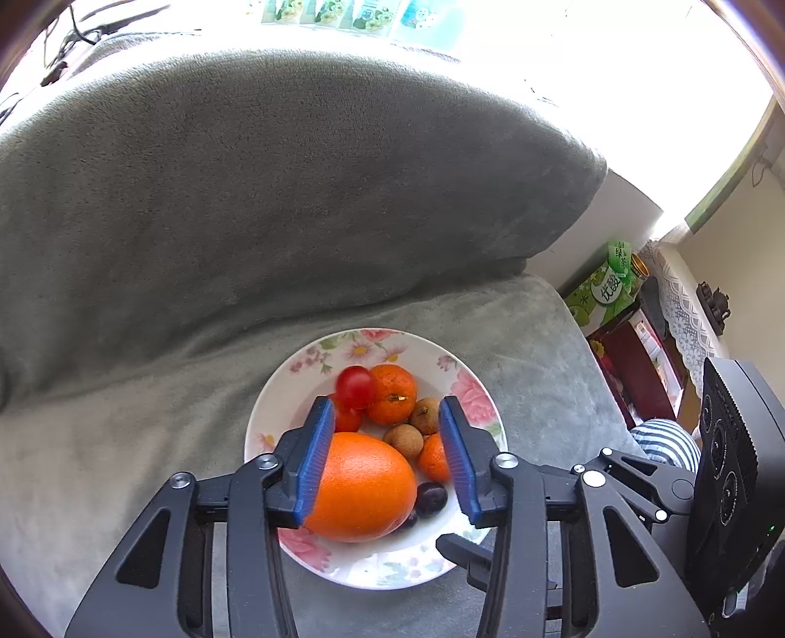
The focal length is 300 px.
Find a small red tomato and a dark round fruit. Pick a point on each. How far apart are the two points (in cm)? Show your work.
Small red tomato: at (355, 386), depth: about 17.9 cm
Dark round fruit: at (431, 494), depth: about 17.8 cm
Offset across the image: about 9.1 cm
Depth offset = 17.9 - 17.8 = 0.1 cm
Straight-line distance = sqrt(offset across the image^2 + depth offset^2) = sqrt(9.1^2 + 0.1^2) = 9.1 cm
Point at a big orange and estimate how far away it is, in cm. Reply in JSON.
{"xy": [366, 494], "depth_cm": 13.2}
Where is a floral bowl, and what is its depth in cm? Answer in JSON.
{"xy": [402, 559], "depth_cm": 15.0}
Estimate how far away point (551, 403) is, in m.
0.28
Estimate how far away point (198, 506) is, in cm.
5.9
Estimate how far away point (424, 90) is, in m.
0.12
